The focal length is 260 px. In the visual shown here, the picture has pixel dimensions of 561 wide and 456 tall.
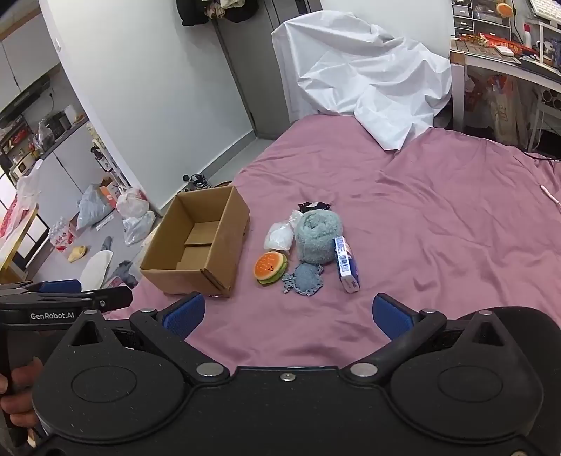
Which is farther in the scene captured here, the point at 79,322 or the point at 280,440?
the point at 79,322

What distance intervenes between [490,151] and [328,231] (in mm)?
482

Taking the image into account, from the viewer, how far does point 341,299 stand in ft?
1.217

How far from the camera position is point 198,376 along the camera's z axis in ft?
0.172

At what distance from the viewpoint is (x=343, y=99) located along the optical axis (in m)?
0.767

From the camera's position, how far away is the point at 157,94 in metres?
1.199

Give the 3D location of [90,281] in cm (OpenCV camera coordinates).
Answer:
(-122.7, 30.9, 126.9)

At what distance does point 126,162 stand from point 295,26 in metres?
1.089

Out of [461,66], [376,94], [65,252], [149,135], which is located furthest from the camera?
[65,252]

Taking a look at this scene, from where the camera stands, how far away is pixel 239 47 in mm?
1328

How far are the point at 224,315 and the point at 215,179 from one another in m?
1.352

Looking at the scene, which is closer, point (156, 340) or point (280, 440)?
point (280, 440)

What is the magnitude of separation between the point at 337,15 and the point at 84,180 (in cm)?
238.7

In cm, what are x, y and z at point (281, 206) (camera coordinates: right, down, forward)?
(-1.3, -5.3, 55.6)

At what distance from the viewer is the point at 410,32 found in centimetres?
73.8

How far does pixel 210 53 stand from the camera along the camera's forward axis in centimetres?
133.4

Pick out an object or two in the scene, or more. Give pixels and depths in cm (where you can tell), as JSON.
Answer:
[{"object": "burger plush", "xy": [271, 267], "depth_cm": 43.1}, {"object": "blue-white carton", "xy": [346, 263], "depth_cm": 35.4}, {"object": "empty open cardboard box", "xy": [196, 242], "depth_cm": 54.7}, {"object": "clear plastic bag", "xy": [279, 236]}, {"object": "rolled blue-grey fluffy cloth", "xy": [317, 235], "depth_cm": 39.6}, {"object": "white sheet", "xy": [368, 70], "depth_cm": 76.3}]

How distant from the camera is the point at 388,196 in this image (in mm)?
485
